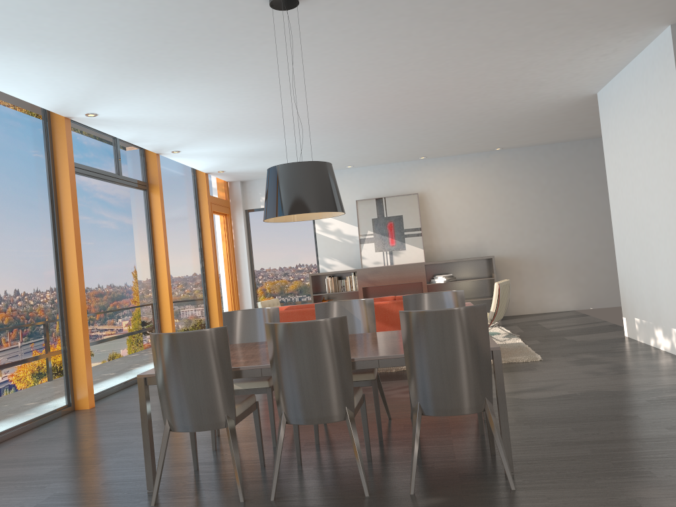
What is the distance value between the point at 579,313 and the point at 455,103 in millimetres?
5003

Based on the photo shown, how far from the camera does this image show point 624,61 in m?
6.35

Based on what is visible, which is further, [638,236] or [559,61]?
[638,236]

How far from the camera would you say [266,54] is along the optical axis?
511 centimetres

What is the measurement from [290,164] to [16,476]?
2.91m

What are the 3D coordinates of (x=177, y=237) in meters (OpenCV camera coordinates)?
(-2.59, -0.17, 9.42)

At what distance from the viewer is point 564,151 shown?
10980 millimetres

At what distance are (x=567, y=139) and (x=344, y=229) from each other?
4.45 meters

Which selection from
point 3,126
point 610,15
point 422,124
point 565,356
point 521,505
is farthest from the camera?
point 422,124

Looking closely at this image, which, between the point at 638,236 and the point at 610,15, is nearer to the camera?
the point at 610,15

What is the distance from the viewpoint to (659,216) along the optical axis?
6.04m

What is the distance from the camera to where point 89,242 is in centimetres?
690

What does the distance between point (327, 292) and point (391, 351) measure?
24.5 feet

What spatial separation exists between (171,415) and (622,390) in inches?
142

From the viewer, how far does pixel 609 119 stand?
723cm

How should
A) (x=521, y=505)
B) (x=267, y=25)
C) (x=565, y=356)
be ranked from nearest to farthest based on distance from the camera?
(x=521, y=505), (x=267, y=25), (x=565, y=356)

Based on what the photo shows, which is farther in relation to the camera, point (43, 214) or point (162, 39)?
point (43, 214)

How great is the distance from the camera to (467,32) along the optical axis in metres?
5.06

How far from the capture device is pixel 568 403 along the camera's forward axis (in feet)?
15.0

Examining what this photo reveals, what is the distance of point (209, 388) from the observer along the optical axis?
3.32 meters

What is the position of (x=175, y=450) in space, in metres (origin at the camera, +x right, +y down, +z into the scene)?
(-1.21, 1.51, 4.36)

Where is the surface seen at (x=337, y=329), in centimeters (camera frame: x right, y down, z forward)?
(0, 44, 322)

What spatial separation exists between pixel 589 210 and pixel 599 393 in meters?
6.87
